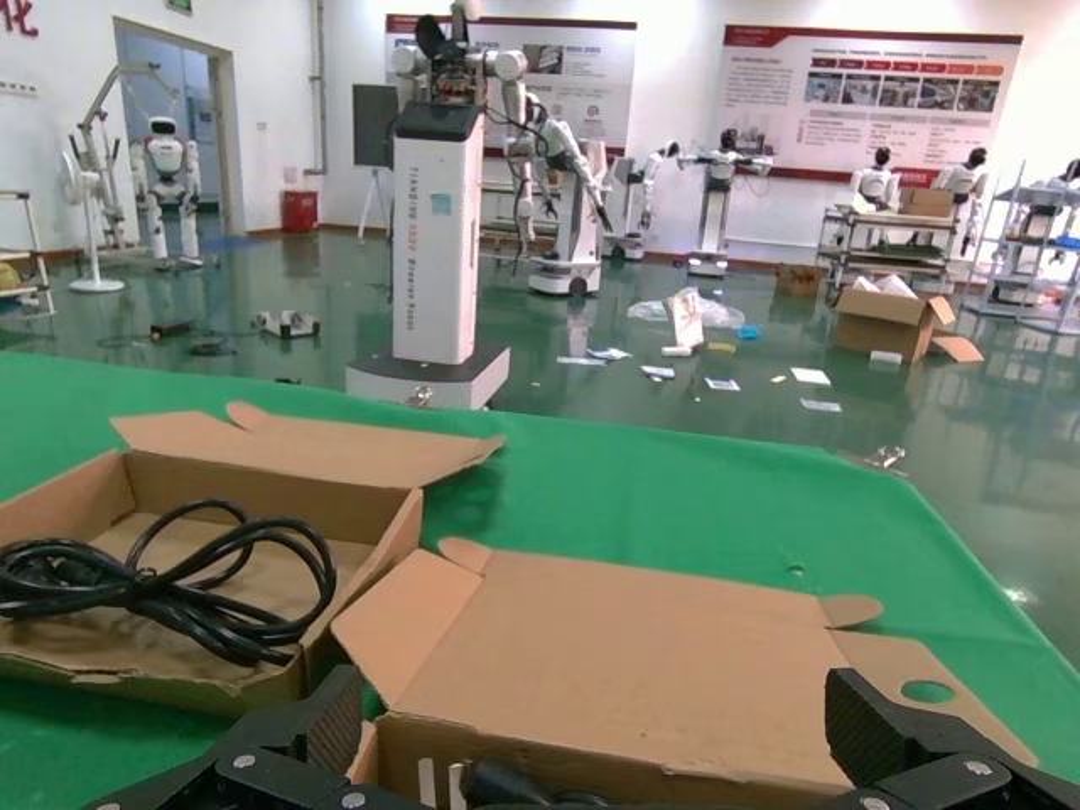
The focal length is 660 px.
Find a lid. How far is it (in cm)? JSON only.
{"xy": [313, 448], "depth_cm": 63.5}
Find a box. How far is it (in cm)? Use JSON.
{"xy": [340, 476], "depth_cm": 51.1}
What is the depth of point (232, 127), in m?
6.174
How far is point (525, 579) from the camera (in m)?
0.464
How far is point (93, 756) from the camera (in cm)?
31.6
